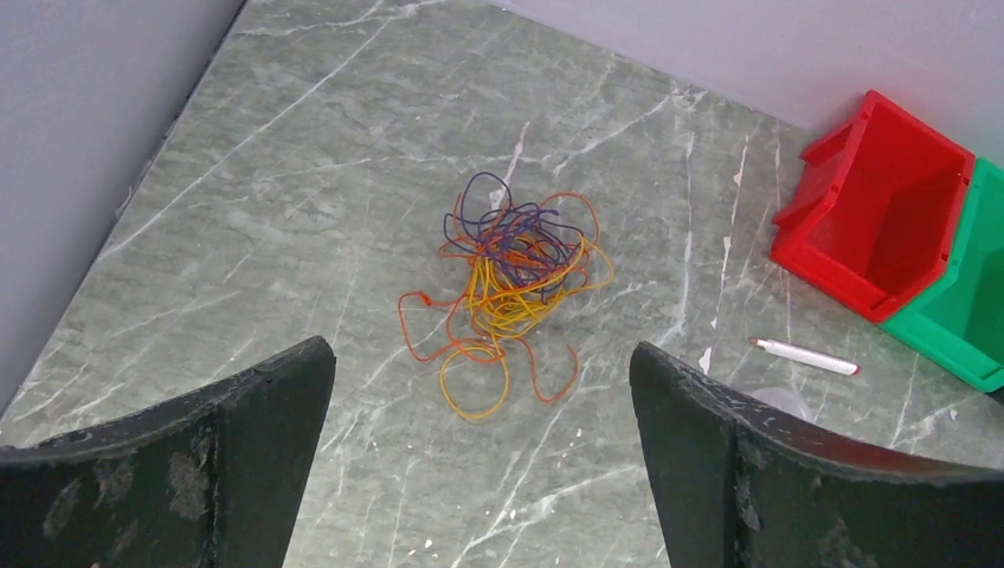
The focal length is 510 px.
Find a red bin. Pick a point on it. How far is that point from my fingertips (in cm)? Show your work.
Where the fingertips would meet: at (479, 347), depth ≈ 14.9 cm
Red bin: at (866, 224), depth ≈ 52.8 cm
Forward = object depth − fingertip depth = 52.8 − 14.9 = 37.9 cm
Right of the fingertips ≈ 38.8 cm
Down from the fingertips ≈ -8.3 cm
Total distance = √(forward² + right² + down²) = √(37.9² + 38.8² + (-8.3)²) = 54.9 cm
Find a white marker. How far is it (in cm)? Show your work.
Location: (776, 348)
Edges: (748, 340), (859, 371)
Apparent size = √((859 − 748)² + (371 − 340)²) = 115 px
Physical size ≈ 10.9 cm
Distance from the camera = focal length × physical size ÷ apparent size = 510 × 10.9 ÷ 115 = 48.3 cm
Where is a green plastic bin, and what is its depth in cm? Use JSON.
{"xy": [950, 312], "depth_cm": 51.9}
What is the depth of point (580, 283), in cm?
45.6
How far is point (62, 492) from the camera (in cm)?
5.7
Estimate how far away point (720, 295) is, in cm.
47.8
